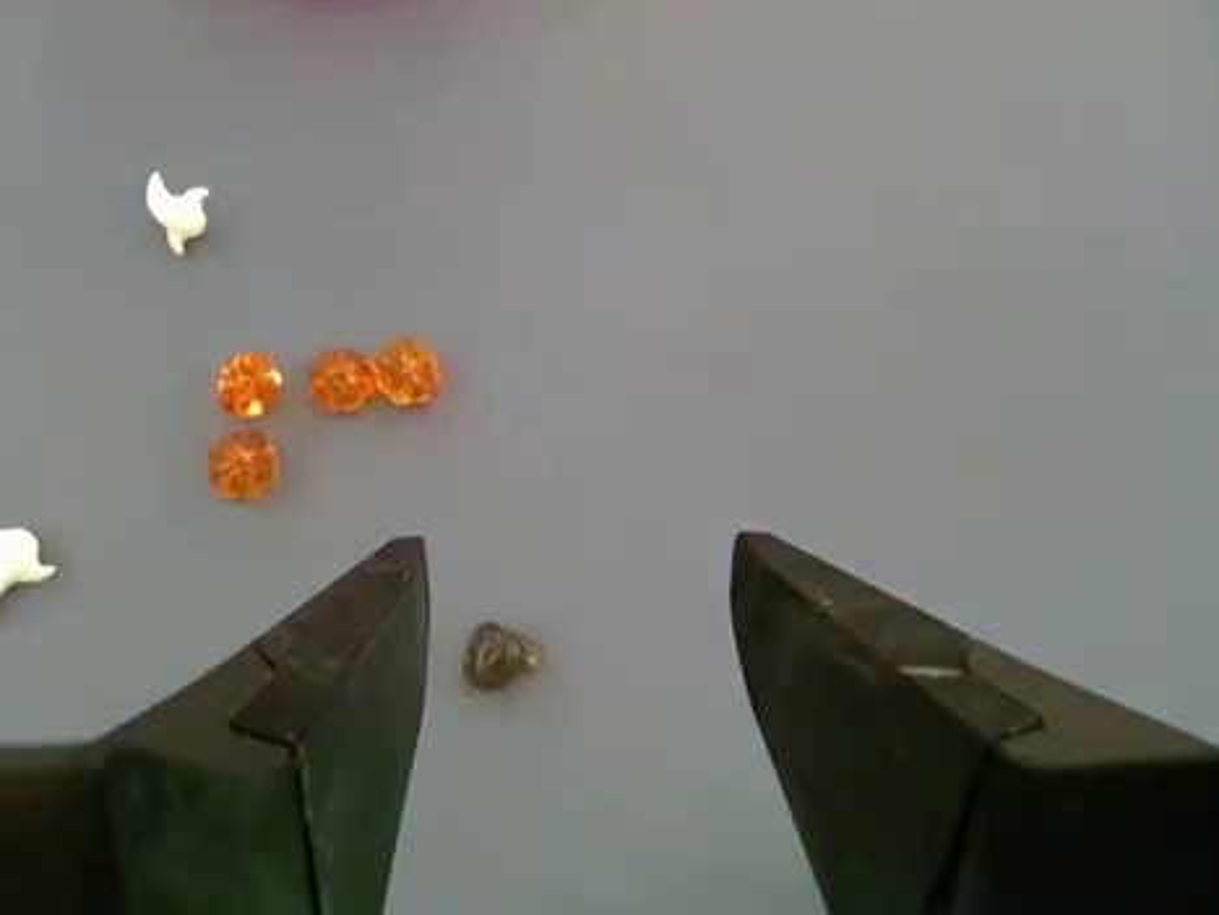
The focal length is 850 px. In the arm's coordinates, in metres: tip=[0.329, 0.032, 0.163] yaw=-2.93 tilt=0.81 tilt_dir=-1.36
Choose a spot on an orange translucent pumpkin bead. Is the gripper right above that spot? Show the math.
Orange translucent pumpkin bead: pixel (243, 454)
Going straight down, the gripper lands at: (527, 748)
Offset right in the image ≈ -0.094 m
Offset up in the image ≈ 0.090 m
Image right, in the arm's axes = (cos(yaw), sin(yaw)) = (cos(-2.93), sin(-2.93)) = (-0.978, -0.210)
Image up, in the arm's axes = (-sin(yaw), cos(yaw)) = (0.210, -0.978)
Move = offset right * image right + offset up * image up = -0.094 * (-0.978, -0.210) + 0.090 * (0.210, -0.978) = (0.111, -0.068) m
Target = tip + move = (0.329, 0.032) + (0.111, -0.068) = (0.440, -0.036) m
Distance to move = sqrt(0.111^2 + (-0.068)^2) = 0.130 m
Lined up (within 0.02 m)? 0.130 >= 0.02, so no
